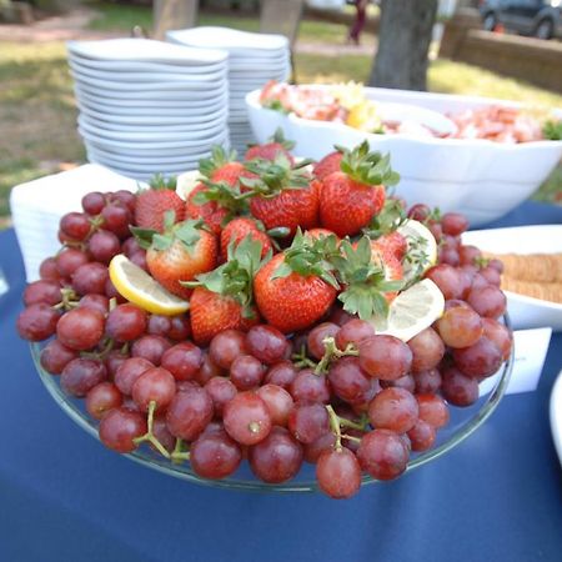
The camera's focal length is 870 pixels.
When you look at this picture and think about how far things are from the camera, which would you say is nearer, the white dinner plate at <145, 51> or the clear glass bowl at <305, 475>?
The clear glass bowl.

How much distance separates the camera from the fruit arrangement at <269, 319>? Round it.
Approx. 62 cm.

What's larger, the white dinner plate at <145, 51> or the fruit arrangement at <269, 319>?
The fruit arrangement.

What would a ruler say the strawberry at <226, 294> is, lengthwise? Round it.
Approx. 8 cm.

